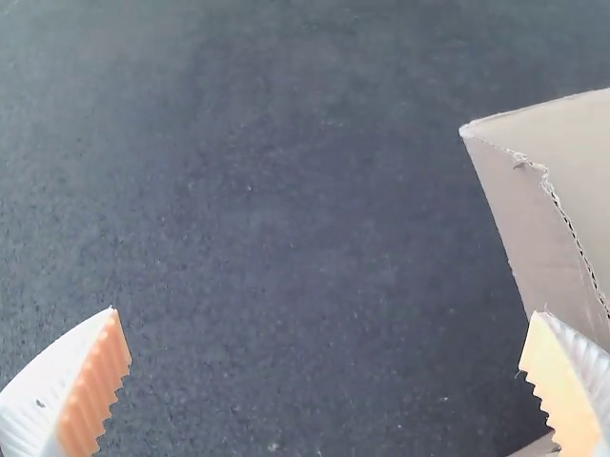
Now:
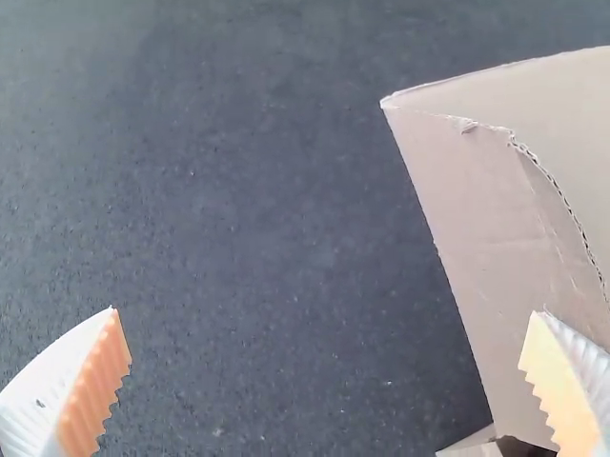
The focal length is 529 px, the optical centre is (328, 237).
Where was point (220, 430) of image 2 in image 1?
[276, 445]
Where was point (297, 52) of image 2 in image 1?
[352, 72]
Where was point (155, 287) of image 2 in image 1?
[212, 300]
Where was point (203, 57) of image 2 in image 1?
[257, 72]
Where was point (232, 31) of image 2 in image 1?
[285, 48]
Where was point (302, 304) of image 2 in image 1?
[362, 321]
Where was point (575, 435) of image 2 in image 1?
on the gripper
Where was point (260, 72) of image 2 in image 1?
[316, 90]
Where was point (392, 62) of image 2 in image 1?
[445, 84]
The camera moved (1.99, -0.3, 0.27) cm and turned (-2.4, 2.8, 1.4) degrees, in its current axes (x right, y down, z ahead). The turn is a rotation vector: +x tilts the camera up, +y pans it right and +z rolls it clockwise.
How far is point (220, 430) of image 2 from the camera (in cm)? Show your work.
Match in image 1: (276, 445)
Lens distortion: too large to triangulate
Depth ≈ 25.5 cm
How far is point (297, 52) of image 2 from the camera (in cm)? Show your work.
Match in image 1: (352, 72)
Lens distortion: too large to triangulate
Depth ≈ 37.5 cm
